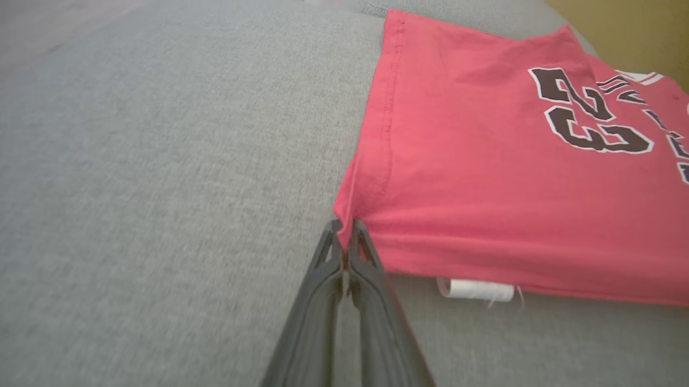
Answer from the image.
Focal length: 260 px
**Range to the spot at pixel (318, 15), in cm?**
27.9 centimetres

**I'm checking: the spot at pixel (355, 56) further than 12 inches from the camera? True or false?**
false

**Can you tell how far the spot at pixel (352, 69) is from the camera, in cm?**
20.5 centimetres

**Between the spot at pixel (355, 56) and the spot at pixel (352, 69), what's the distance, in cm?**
2.4 centimetres

